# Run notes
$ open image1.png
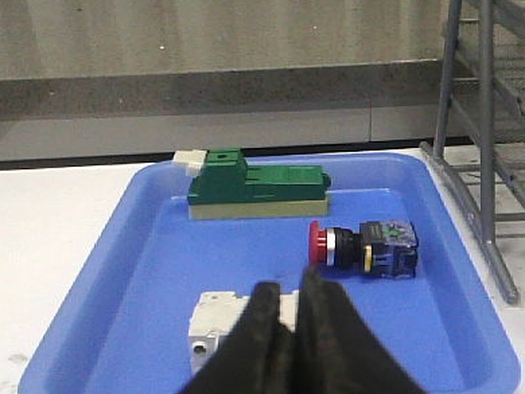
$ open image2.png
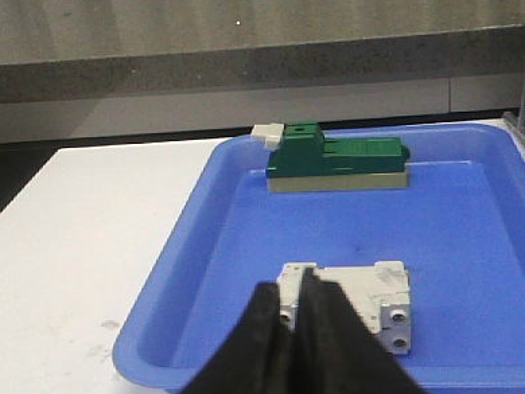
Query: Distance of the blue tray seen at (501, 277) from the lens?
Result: 16.5 inches
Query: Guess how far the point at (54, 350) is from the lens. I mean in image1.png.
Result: 14.9 inches
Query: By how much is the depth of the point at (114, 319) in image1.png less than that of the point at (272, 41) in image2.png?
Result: 8.9 inches
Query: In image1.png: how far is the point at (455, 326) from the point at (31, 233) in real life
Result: 14.1 inches
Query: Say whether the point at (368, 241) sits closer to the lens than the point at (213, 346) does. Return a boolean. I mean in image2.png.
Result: false
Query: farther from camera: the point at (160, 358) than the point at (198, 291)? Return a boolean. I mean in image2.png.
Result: false
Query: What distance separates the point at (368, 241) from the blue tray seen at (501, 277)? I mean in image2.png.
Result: 3.9 inches
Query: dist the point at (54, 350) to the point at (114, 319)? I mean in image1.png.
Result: 2.6 inches
